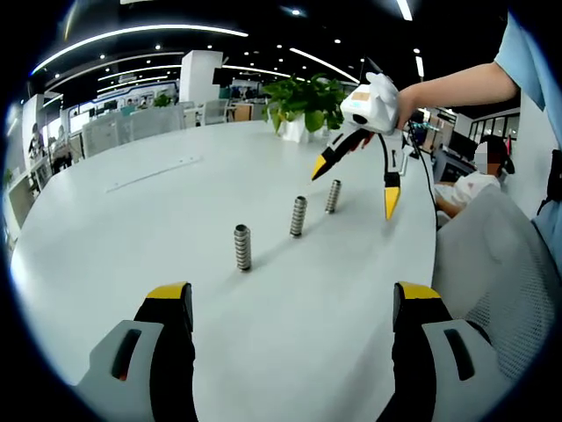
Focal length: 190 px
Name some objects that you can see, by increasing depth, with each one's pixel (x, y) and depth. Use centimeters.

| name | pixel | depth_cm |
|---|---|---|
| metal spring | [241, 233] | 16.4 |
| metal spring | [300, 204] | 22.7 |
| metal spring | [333, 198] | 29.6 |
| green potted plant | [298, 108] | 60.3 |
| gray mesh chair | [152, 121] | 75.8 |
| green potted plant | [162, 100] | 210.4 |
| gray mesh chair | [214, 112] | 267.6 |

